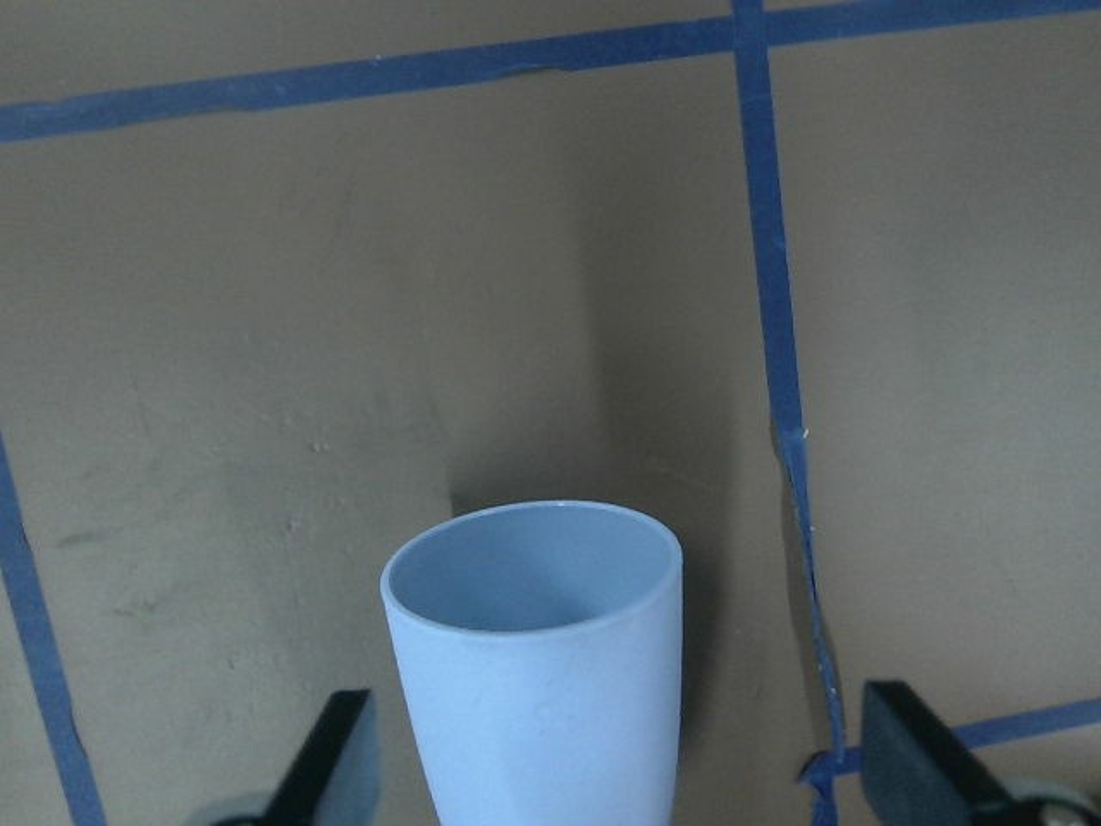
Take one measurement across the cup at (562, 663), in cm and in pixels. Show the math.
Real span ≈ 7.0 cm
Opposite edges: (398, 663), (680, 663)
Span in pixels = 680 − 398 = 282 px
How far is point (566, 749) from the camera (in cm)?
18.5
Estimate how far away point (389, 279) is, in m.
0.23
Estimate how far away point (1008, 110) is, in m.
0.24
